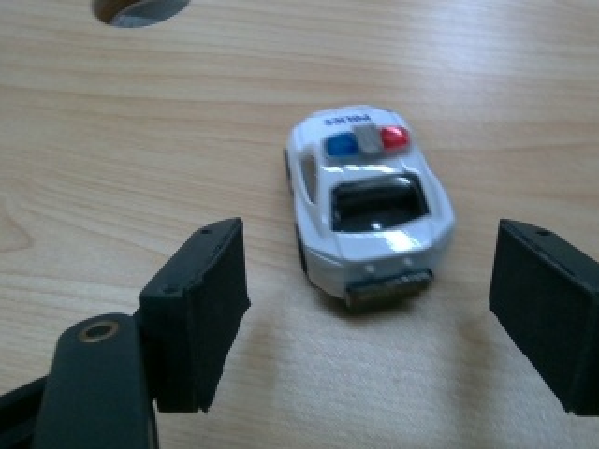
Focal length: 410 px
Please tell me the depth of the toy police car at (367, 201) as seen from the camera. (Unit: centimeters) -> The depth is 9.8 cm.
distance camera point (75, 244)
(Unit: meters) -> Somewhere near 0.136 m.
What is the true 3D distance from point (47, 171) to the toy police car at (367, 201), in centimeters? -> Roughly 12.0 cm.
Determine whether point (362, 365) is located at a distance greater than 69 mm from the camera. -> Yes
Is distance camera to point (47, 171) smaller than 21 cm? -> Yes
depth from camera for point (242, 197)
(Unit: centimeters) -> Approximately 13.9 cm.
